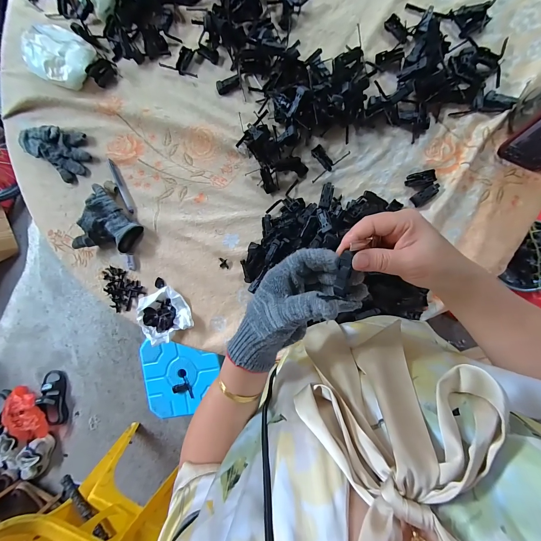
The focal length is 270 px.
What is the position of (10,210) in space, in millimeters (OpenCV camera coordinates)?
(-1528, -350, 1592)

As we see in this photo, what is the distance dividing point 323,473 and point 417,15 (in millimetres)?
704

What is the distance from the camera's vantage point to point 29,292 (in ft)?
5.443

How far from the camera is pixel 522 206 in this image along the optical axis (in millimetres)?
462

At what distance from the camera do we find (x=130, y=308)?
0.570m

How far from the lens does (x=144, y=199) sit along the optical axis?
561 mm

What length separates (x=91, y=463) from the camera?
60.05 inches

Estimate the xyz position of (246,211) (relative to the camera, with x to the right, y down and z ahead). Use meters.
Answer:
(-0.047, -0.114, 0.527)

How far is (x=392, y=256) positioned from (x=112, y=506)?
1.404 m

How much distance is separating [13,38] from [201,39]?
0.454 m

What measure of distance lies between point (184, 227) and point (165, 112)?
233 mm

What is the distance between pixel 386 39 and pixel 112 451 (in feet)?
5.972

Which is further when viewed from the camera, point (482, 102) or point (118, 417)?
point (118, 417)

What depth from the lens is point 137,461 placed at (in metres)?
1.514

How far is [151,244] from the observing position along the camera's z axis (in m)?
0.556

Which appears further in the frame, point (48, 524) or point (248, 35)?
point (48, 524)

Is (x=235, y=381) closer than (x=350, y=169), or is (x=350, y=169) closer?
(x=235, y=381)

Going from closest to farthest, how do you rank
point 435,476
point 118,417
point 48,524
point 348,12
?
point 435,476 < point 348,12 < point 48,524 < point 118,417

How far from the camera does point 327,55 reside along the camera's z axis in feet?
1.636

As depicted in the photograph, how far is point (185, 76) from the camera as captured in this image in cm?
54.5

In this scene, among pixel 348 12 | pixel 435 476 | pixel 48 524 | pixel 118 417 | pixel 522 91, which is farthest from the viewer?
pixel 118 417

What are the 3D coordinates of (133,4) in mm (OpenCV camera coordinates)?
(-270, -526, 536)

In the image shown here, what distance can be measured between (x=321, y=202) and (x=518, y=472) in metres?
0.416
